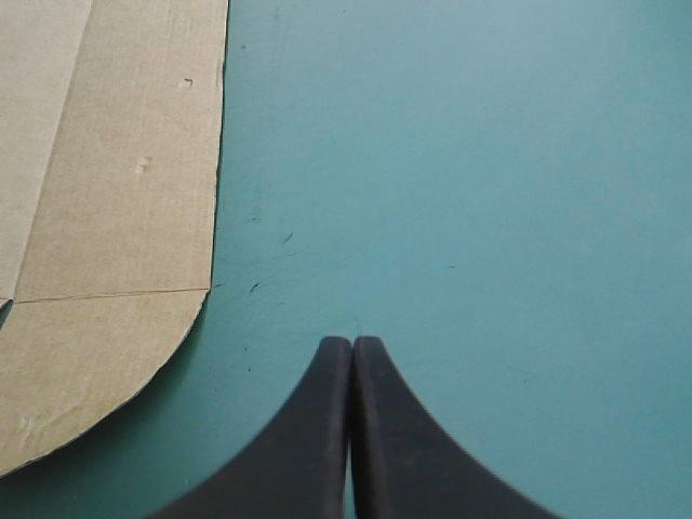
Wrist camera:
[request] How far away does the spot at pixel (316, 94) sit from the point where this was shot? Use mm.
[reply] 344 millimeters
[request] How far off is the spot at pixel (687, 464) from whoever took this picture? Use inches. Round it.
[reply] 9 inches
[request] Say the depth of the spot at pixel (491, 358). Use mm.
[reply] 252 millimeters
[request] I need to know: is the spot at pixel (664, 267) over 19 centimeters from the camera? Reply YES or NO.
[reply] YES
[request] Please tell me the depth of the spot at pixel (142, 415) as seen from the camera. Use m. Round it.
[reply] 0.24 meters
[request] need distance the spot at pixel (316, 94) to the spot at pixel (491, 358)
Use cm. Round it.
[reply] 20 centimeters
